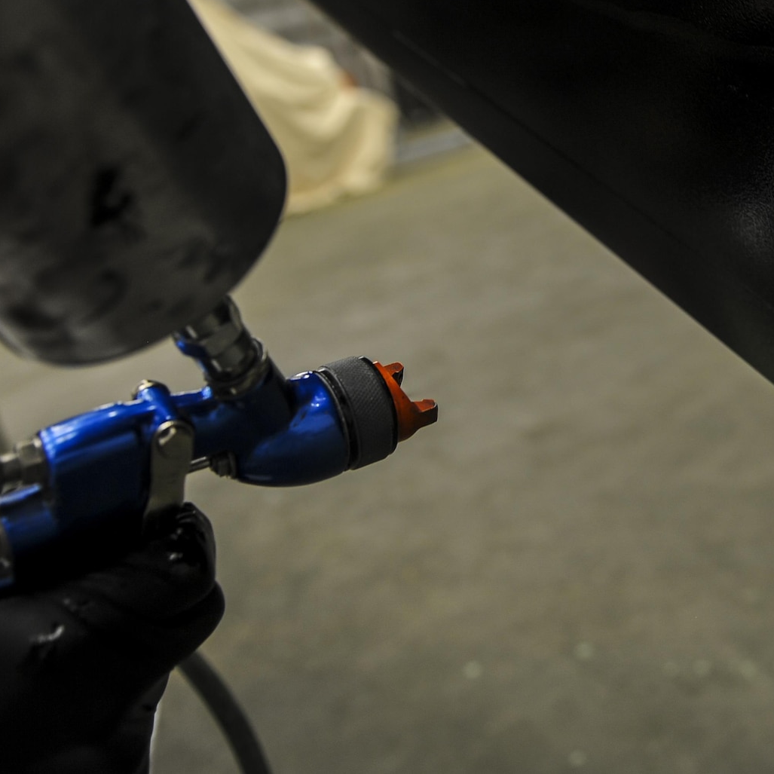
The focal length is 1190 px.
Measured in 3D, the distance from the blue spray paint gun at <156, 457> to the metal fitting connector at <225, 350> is 3.8 cm.
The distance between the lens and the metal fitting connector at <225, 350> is 33.6 cm.
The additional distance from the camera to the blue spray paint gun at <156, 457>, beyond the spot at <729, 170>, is 6.6 cm.
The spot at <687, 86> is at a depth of 27.4 cm.
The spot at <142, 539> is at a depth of 36.2 cm.
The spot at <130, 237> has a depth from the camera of 27.2 cm.
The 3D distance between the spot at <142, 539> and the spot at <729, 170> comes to 21.1 cm.
